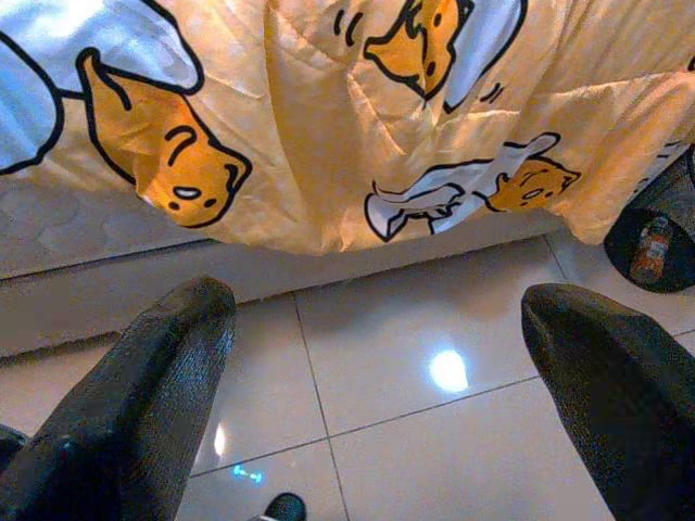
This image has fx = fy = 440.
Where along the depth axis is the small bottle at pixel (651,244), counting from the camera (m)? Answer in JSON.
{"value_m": 0.876}
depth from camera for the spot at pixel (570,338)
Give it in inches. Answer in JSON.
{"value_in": 3.3}
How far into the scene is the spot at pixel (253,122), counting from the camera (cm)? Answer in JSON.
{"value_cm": 34.9}
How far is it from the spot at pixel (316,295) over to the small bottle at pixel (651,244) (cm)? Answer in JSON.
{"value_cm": 67.0}
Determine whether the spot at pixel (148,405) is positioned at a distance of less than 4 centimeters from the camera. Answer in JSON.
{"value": false}
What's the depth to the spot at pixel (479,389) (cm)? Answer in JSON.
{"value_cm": 77.1}
